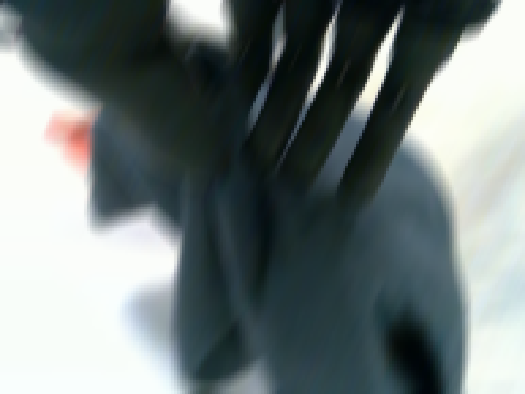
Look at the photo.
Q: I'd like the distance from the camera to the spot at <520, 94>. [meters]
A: 0.523
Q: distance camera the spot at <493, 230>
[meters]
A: 0.509
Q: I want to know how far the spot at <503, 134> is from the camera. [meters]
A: 0.526
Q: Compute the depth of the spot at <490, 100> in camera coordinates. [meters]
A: 0.553
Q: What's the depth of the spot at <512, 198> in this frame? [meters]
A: 0.498
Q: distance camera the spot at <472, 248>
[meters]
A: 0.526
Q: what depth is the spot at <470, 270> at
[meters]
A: 0.523
